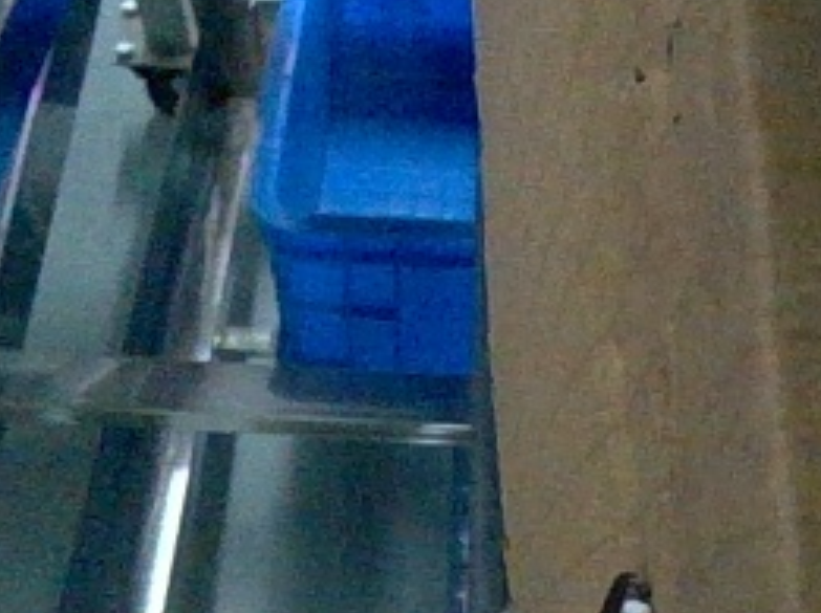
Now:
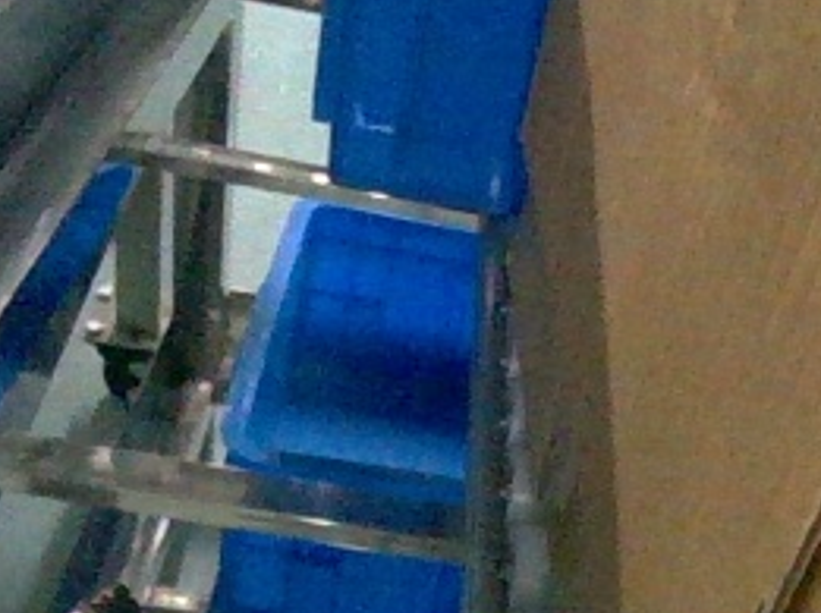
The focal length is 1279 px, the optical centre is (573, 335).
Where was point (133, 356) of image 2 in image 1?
[171, 74]
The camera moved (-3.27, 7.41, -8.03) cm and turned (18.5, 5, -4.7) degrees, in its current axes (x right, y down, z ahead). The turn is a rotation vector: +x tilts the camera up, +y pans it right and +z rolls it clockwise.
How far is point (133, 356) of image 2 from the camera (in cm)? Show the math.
In image 1: (171, 74)
Lens distortion: small
Without the rotation = (171, 74) rotated by (-18.5, -5, 4.7) degrees = (58, 452)
Parallax in y = 452 − 356 = 96 px
Pixels from centre = 452 − 335 = 117 px
Depth = (focal length × move down − pixels from centre × move ahead) ÷ parallax = (1279 × 7.41 − 117 × (-8.03)) ÷ 96 = (9477.39 − (-939.51)) ÷ 96 = 10416.9 ÷ 96 = 108.5 cm
